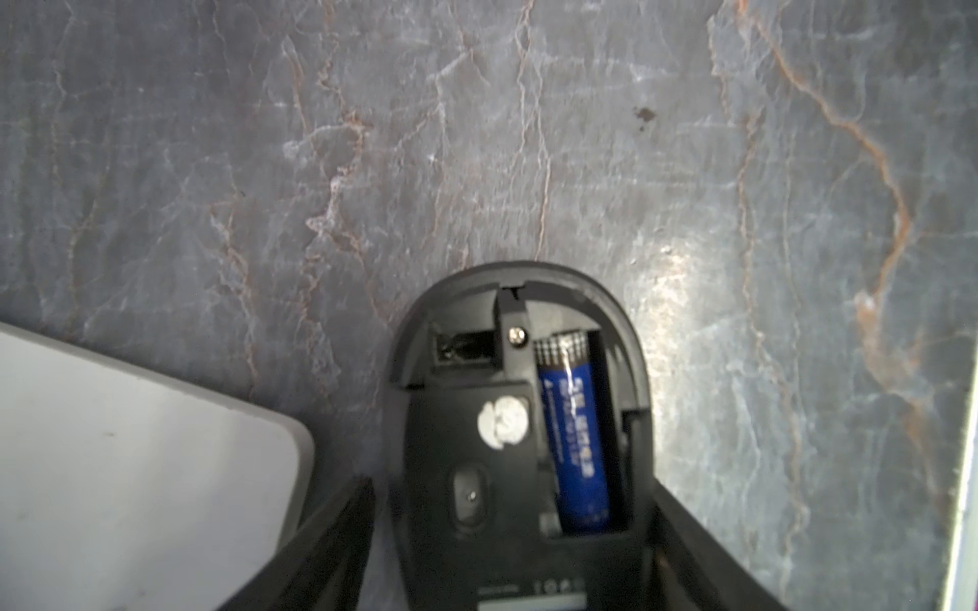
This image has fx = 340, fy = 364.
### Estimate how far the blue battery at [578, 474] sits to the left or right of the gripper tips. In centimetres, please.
1.9 centimetres to the right

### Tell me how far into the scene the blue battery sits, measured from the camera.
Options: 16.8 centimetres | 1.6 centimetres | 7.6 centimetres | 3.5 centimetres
7.6 centimetres

